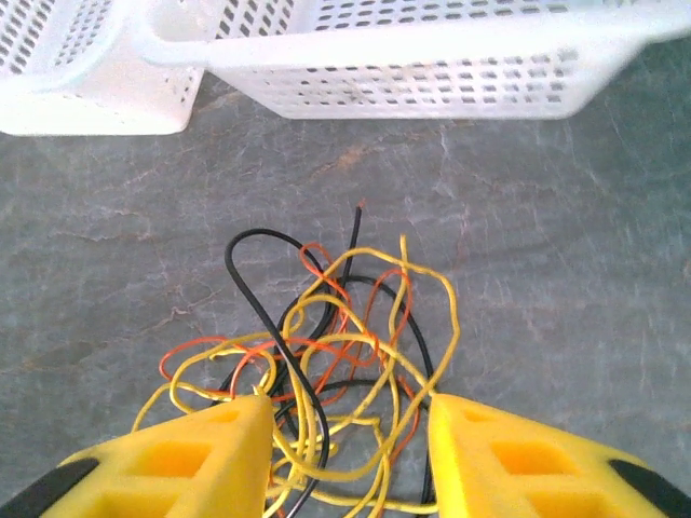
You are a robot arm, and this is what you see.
What's the distance from my viewpoint to the spot at pixel 166,209? Give it in inches. Answer: 12.0
Estimate the real-world distance between the spot at pixel 389,237 and the spot at pixel 145,385. Give it in inches. Answer: 7.1
What's the straight distance from the spot at pixel 258,440 over to the spot at pixel 363,338? Give it in inches. Answer: 5.7
Tell me the distance from the viewpoint to the spot at pixel 258,440. Give it in inches. Answer: 3.2
Given 20 in, is the spot at pixel 363,338 nearer the camera than that? Write 1 for yes and 0 for no. Answer: 1
What depth would a depth sensor at the camera report for the spot at pixel 389,237? Give it in inches. Answer: 9.8
What's the distance to the spot at pixel 145,385 from the camera position? Give it in inches. Answer: 10.4
Give the depth of the spot at pixel 519,467 relative to the camera. Give it in inches. Answer: 2.8
